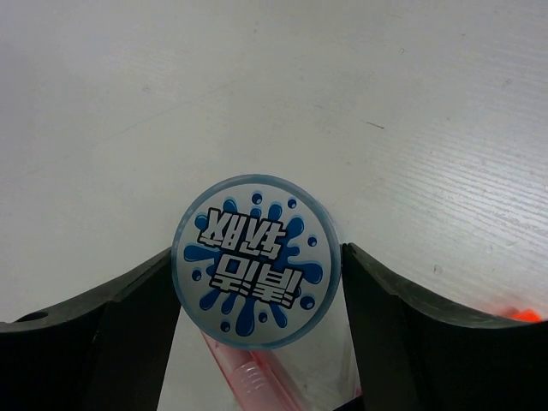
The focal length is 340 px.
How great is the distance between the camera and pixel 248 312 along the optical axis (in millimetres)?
120

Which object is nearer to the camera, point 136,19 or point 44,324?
point 44,324

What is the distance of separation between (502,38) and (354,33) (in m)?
0.075

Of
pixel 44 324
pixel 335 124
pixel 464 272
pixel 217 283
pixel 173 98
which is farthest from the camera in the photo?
pixel 173 98

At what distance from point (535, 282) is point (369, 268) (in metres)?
0.107

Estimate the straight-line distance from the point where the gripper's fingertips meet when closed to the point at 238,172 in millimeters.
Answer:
67

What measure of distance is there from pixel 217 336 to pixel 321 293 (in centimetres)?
4.1

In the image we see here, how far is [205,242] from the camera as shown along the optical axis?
0.123 m

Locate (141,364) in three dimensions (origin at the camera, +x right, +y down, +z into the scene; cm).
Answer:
(-3.8, 4.4, 9.4)

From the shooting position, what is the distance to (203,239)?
123 millimetres

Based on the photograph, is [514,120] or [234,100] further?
[234,100]

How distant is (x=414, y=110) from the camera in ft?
0.588

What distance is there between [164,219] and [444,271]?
6.34 inches

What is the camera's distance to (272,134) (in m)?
0.198

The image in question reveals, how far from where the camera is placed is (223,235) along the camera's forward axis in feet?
0.402

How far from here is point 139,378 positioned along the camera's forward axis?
9.2 cm

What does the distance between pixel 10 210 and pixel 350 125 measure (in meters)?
0.243

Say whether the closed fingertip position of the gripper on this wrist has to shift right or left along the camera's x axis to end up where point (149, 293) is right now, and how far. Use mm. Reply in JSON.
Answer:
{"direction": "left", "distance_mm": 32}

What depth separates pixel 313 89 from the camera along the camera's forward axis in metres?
0.194

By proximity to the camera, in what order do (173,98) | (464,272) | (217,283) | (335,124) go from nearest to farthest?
(217,283) → (464,272) → (335,124) → (173,98)

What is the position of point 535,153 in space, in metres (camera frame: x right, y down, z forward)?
(0.127, -0.027, 0.164)

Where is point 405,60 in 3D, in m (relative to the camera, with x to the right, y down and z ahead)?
(0.071, -0.080, 0.183)

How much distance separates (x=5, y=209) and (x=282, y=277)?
23.4 cm

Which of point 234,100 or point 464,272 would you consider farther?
point 234,100

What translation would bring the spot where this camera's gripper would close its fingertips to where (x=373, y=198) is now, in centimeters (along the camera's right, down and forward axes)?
(5.7, -2.4, 3.1)

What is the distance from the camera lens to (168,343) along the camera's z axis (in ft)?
0.383

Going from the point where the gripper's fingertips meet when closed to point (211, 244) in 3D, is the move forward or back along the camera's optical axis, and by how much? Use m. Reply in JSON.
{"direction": "back", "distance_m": 0.026}
